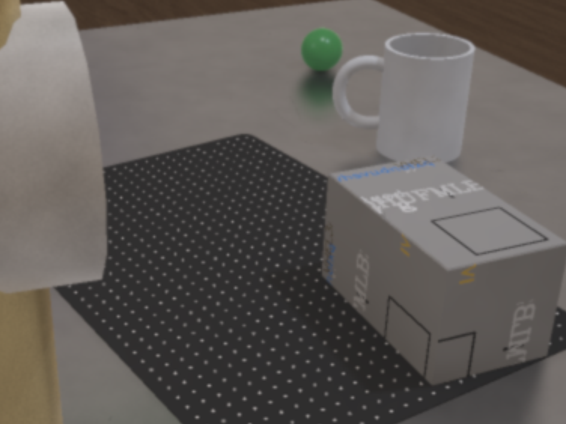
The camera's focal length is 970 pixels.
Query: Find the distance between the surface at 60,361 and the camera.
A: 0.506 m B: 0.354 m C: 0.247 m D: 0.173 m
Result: A: 0.506 m
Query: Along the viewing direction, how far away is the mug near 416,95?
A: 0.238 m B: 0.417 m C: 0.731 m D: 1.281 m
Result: C: 0.731 m
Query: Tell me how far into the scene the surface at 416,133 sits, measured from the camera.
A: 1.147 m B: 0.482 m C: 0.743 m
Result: C: 0.743 m
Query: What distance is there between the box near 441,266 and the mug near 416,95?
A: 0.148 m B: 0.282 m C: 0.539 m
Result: B: 0.282 m
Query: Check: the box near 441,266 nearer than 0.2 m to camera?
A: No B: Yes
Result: A: No
